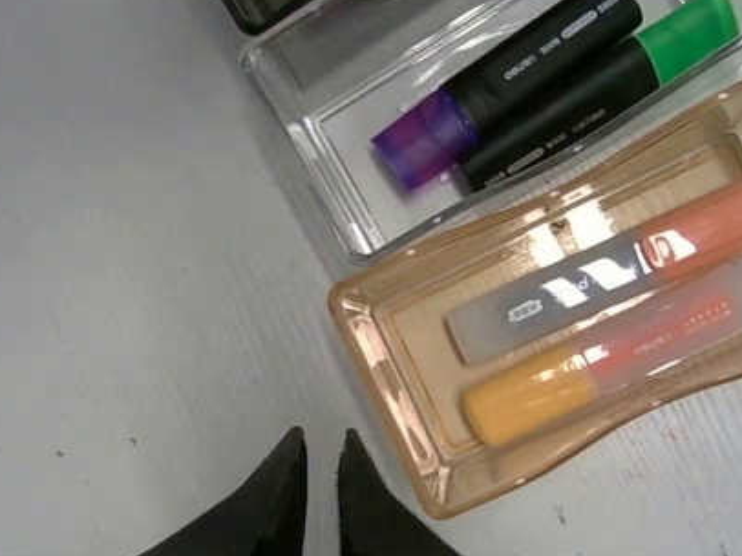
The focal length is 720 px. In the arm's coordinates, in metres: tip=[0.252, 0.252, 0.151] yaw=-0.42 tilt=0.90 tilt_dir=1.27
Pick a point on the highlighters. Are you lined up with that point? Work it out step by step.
Highlighters: at (554, 41)
Spot straight below the gripper: (370, 419)
Offset right in the image ~ 0.060 m
Offset up in the image ~ 0.133 m
Image right, in the arm's axes = (cos(yaw), sin(yaw)) = (cos(-0.42), sin(-0.42)) = (0.913, -0.408)
Image up, in the arm's axes = (-sin(yaw), cos(yaw)) = (0.408, 0.913)
Move = offset right * image right + offset up * image up = 0.060 * (0.913, -0.408) + 0.133 * (0.408, 0.913) = (0.109, 0.097) m
Target = tip + move = (0.252, 0.252) + (0.109, 0.097) = (0.361, 0.349) m
Length of the move = sqrt(0.109**2 + 0.097**2) = 0.146 m
Lined up (within 0.02 m)? 0.146 >= 0.02, so no
